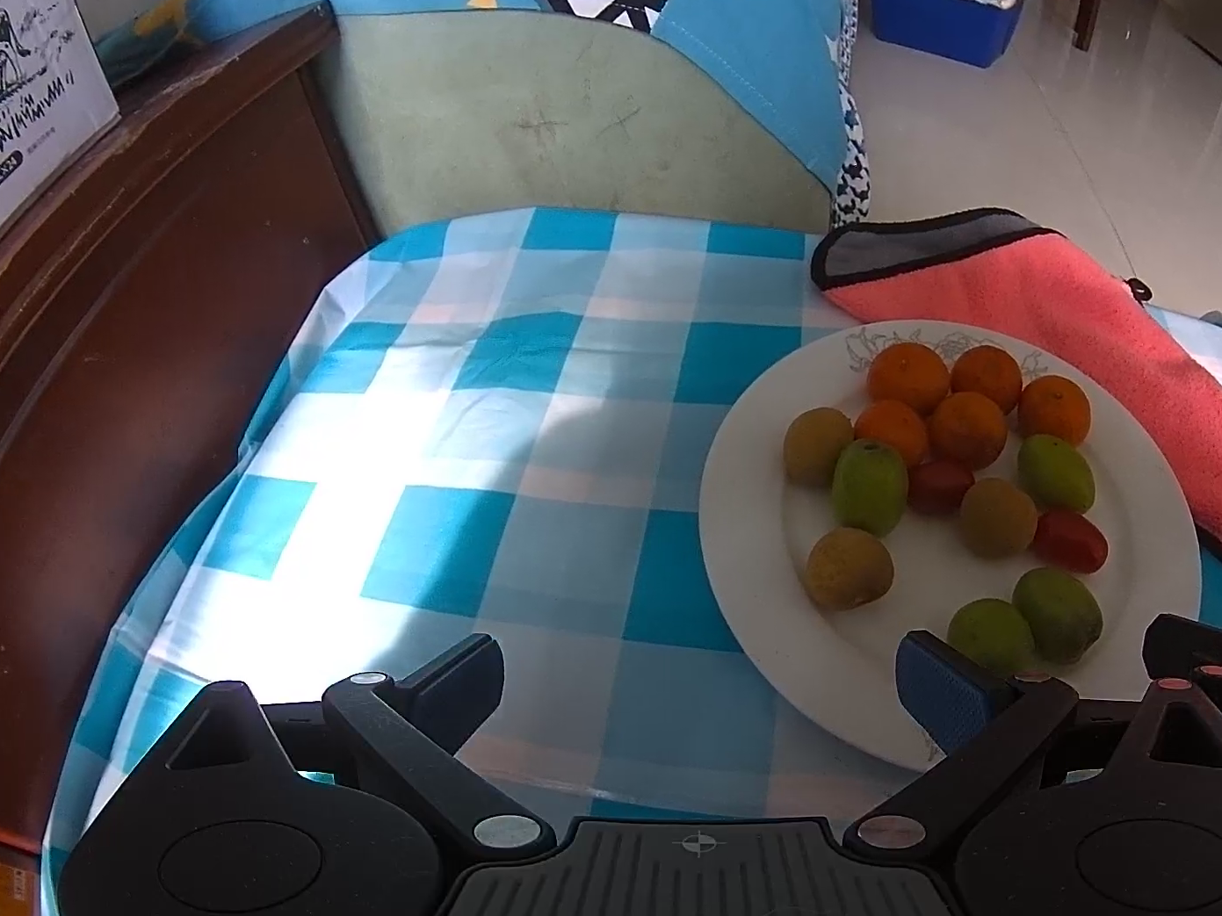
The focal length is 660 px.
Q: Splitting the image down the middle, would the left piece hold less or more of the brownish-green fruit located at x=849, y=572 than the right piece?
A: less
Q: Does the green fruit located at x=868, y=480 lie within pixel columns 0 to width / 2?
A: no
